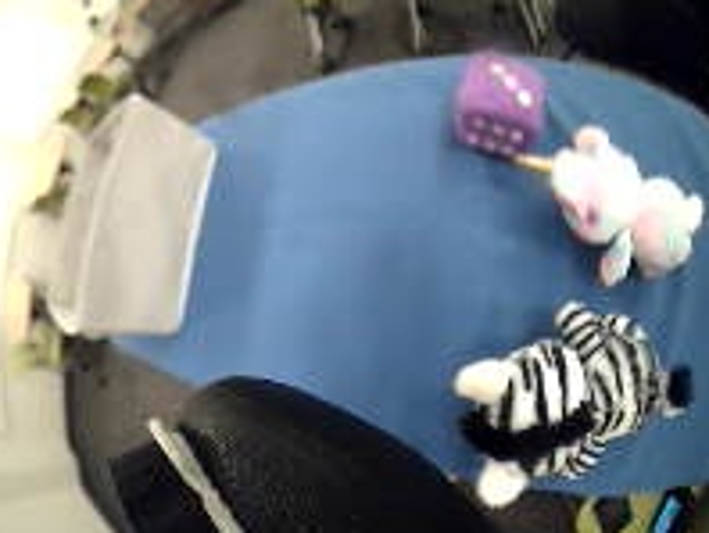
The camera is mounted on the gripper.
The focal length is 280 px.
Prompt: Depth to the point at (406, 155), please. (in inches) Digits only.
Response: 11.6

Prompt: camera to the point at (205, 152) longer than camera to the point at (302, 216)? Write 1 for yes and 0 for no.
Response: 1

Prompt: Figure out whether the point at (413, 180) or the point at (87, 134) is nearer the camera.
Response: point at (413, 180)

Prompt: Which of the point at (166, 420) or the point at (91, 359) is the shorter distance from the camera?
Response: point at (166, 420)

